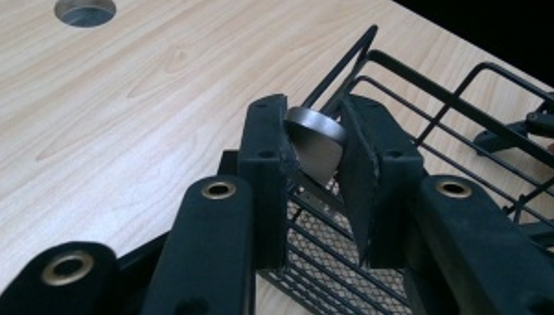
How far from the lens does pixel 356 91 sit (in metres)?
0.35

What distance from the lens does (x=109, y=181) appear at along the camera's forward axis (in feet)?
0.86

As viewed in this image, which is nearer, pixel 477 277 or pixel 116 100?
pixel 477 277

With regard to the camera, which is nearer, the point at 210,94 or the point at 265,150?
the point at 265,150

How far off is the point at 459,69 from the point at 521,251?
0.38 meters

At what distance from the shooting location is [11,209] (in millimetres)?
242

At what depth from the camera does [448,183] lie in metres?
0.08

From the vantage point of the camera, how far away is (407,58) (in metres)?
0.39

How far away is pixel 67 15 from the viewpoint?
0.34 meters

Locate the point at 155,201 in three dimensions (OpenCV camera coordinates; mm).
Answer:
(-78, 28, 260)

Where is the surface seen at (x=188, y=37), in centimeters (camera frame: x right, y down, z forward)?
(-7.8, -10.6, 35.1)

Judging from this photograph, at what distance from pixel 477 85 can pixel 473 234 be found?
0.37 meters

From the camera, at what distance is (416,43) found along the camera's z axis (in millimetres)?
407

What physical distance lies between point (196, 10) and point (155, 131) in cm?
14.7

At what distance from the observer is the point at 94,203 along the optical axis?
9.95 inches

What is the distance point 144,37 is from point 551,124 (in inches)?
13.09

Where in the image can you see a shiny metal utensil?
[317,144]

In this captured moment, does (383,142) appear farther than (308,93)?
No
